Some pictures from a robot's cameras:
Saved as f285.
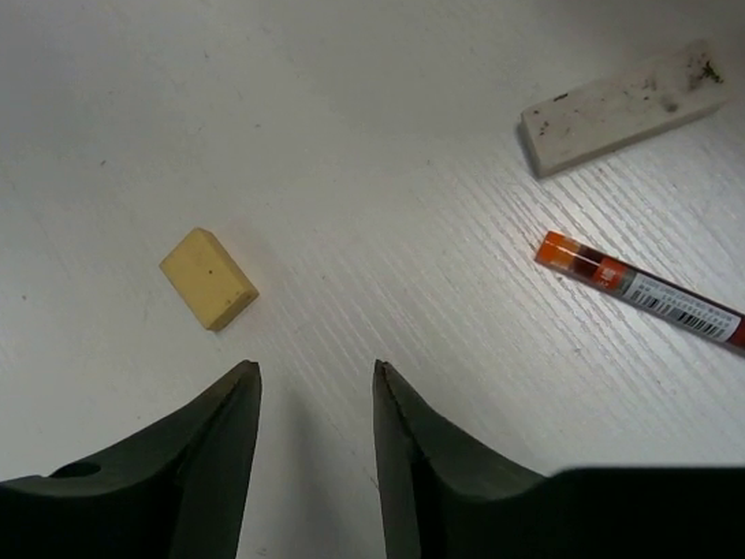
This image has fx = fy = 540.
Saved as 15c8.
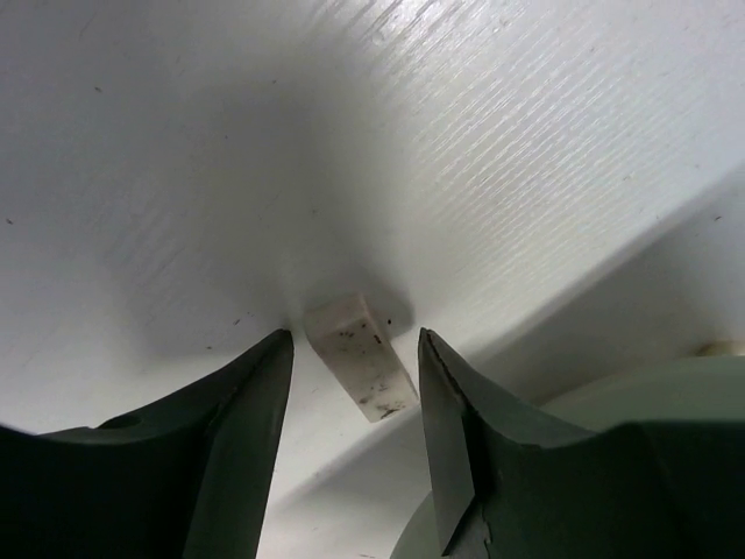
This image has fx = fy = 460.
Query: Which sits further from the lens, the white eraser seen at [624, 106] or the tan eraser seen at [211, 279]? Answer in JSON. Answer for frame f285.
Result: {"estimate": "tan eraser"}
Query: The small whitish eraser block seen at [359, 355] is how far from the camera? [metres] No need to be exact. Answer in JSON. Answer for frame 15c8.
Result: {"estimate_m": 0.15}
